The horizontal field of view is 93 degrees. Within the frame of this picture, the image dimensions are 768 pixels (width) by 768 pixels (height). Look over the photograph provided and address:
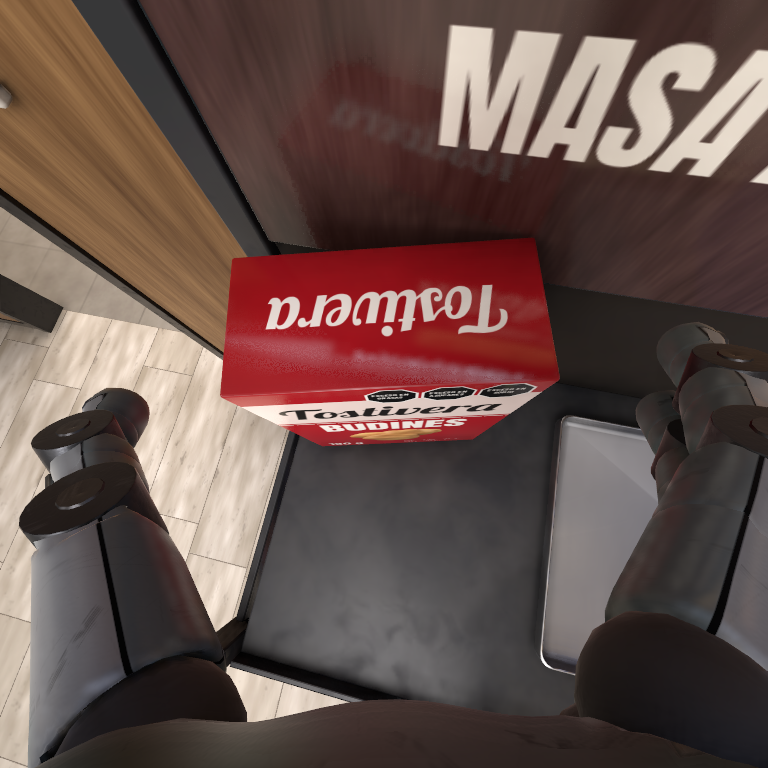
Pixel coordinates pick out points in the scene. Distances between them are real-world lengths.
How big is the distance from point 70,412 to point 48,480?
6.843 feet

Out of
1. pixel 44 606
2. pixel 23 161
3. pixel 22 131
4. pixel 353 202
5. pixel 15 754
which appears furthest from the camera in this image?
pixel 15 754

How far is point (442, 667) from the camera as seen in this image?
0.964 feet

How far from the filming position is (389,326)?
0.160 m

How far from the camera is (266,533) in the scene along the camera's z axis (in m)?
0.342

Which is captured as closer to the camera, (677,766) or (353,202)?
(677,766)

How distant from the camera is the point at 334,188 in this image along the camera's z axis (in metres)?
0.167

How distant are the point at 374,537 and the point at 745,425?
300mm

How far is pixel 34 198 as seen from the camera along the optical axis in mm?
663

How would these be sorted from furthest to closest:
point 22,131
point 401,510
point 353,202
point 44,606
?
point 22,131, point 401,510, point 353,202, point 44,606

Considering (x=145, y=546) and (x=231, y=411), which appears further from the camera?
(x=231, y=411)

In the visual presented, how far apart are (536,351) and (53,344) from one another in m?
2.339

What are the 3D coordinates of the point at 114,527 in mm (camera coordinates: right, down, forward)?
(-49, 26, 65)

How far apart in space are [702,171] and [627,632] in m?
0.154

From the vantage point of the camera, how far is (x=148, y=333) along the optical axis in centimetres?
175.7

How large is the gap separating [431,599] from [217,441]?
150.2 centimetres

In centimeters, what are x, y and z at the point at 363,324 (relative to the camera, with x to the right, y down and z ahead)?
(-0.9, -2.7, 16.1)

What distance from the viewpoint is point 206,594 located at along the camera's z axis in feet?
4.687

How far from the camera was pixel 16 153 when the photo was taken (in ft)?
1.811

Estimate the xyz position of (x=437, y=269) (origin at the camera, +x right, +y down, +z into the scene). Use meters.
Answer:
(0.025, -0.053, 0.167)

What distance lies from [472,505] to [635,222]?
0.822ft

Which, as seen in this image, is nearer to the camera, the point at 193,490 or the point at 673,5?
the point at 673,5

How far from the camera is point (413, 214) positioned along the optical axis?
172mm
